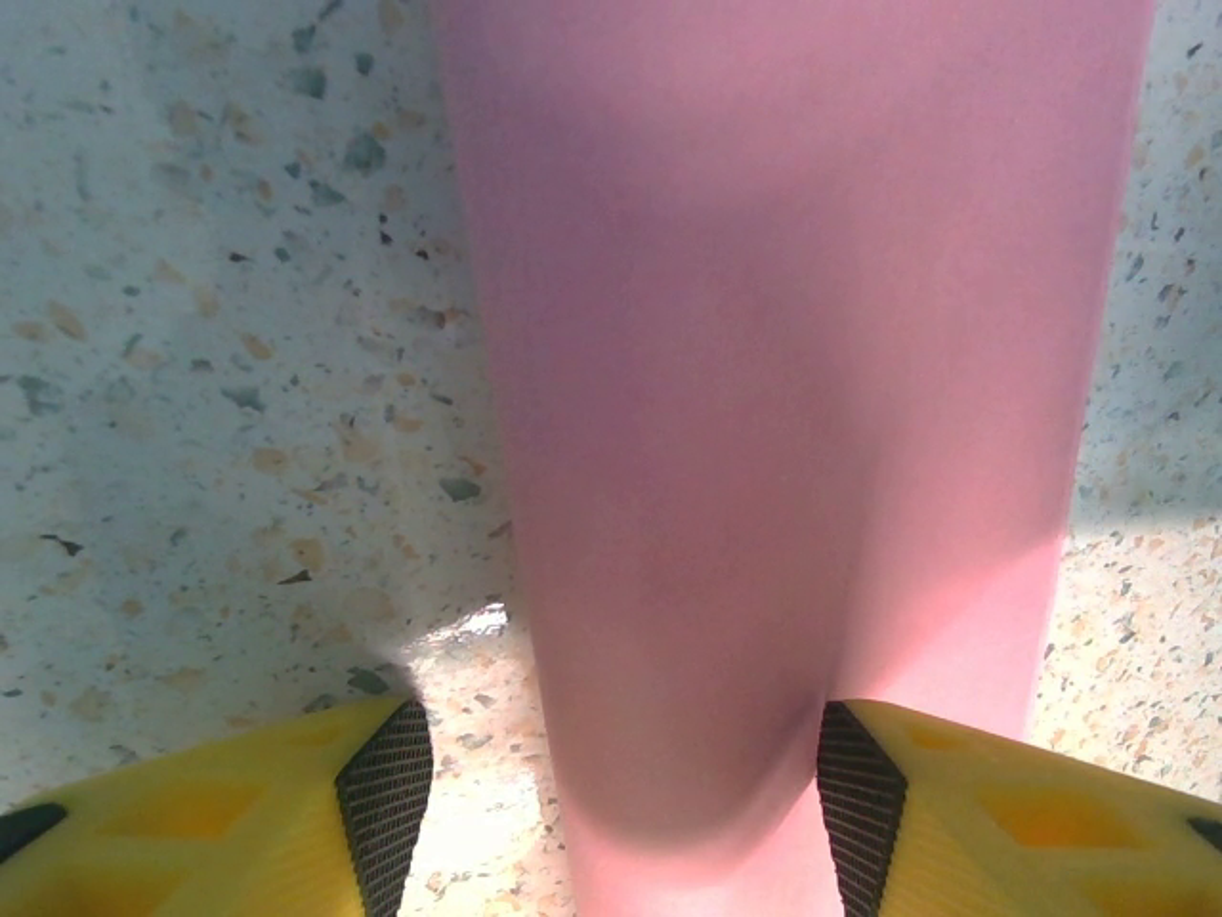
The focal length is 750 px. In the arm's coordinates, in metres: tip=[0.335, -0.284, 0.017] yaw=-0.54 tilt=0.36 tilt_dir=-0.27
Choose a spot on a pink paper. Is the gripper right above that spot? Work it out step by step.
Pink paper: pixel (791, 239)
Where the gripper would land: (607, 704)
Offset right in the image ≈ 0.022 m
Offset up in the image ≈ 0.059 m
Image right, in the arm's axes = (cos(yaw), sin(yaw)) = (cos(-0.54), sin(-0.54)) = (0.858, -0.514)
Image up, in the arm's axes = (-sin(yaw), cos(yaw)) = (0.514, 0.858)
Move = offset right · image right + offset up · image up = 0.022 · (0.858, -0.514) + 0.059 · (0.514, 0.858) = (0.049, 0.039) m
New position = tip + move = (0.335, -0.284) + (0.049, 0.039) = (0.384, -0.245) m
Length of the move = √(0.049² + 0.039²) = 0.063 m
Lined up (within 0.02 m)? 0.063 ≥ 0.02, so no
